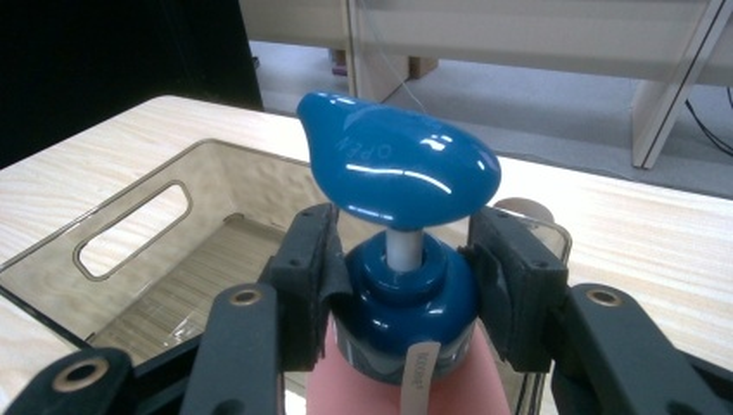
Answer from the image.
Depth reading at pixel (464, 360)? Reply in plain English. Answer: 3.3in, roughly.
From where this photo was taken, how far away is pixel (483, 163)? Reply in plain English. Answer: About 2.4in.
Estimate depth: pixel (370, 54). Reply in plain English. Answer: Around 64.0in.
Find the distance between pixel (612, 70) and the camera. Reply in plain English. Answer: Maybe 49.0in.
